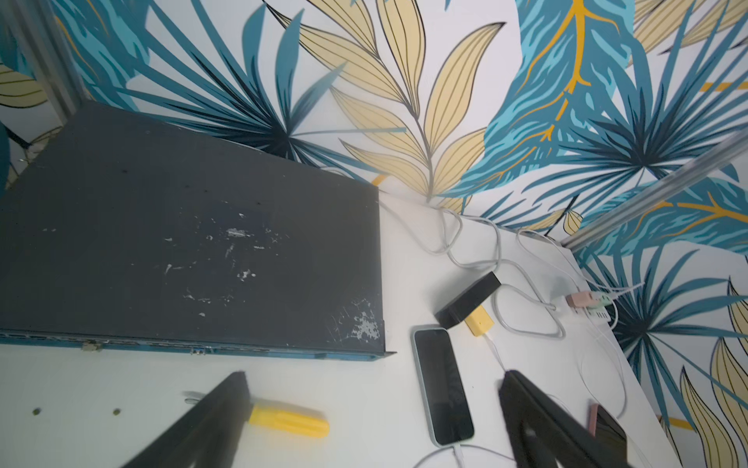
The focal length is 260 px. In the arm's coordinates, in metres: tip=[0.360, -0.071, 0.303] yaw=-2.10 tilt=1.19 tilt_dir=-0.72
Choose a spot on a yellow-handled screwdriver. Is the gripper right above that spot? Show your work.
Yellow-handled screwdriver: pixel (266, 416)
Going straight down, the gripper lands at: (264, 432)
Offset right in the image ≈ -0.004 m
Offset up in the image ≈ 0.013 m
Image right, in the arm's axes = (cos(yaw), sin(yaw)) = (cos(-2.10), sin(-2.10)) = (-0.505, -0.863)
Image up, in the arm's axes = (-sin(yaw), cos(yaw)) = (0.863, -0.505)
Move = offset right × image right + offset up × image up = -0.004 × (-0.505, -0.863) + 0.013 × (0.863, -0.505) = (0.013, -0.003) m
Goal = tip + move = (0.360, -0.071) + (0.013, -0.003) = (0.373, -0.074) m
Length of the move = √(0.013² + (-0.003)²) = 0.013 m
Lined up (within 0.02 m)? 0.013 < 0.02, so yes
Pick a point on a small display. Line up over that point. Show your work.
Small display: pixel (453, 429)
Going straight down, the gripper lands at: (264, 432)
Offset right in the image ≈ 0.254 m
Offset up in the image ≈ 0.007 m
Image right, in the arm's axes = (cos(yaw), sin(yaw)) = (cos(-2.10), sin(-2.10)) = (-0.505, -0.863)
Image up, in the arm's axes = (-sin(yaw), cos(yaw)) = (0.863, -0.505)
Move = offset right × image right + offset up × image up = 0.254 × (-0.505, -0.863) + 0.007 × (0.863, -0.505) = (-0.122, -0.223) m
Goal = tip + move = (0.360, -0.071) + (-0.122, -0.223) = (0.238, -0.294) m
Length of the move = √((-0.122)² + (-0.223)²) = 0.254 m
Lined up to begin with (within 0.02 m)? 0.254 ≥ 0.02, so no
